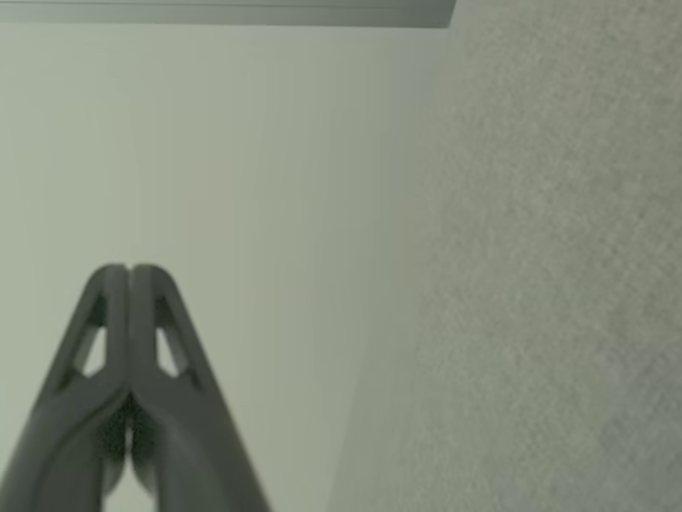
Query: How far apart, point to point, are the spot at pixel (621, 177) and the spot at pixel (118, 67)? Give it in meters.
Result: 0.544 m
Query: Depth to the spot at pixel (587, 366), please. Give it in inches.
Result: 9.8 in
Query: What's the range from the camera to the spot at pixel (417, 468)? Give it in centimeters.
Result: 39.5 cm
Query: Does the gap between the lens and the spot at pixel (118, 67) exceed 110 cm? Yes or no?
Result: no
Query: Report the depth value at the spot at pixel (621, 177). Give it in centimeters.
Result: 23.7 cm
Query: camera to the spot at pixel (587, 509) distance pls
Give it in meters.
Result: 0.250 m
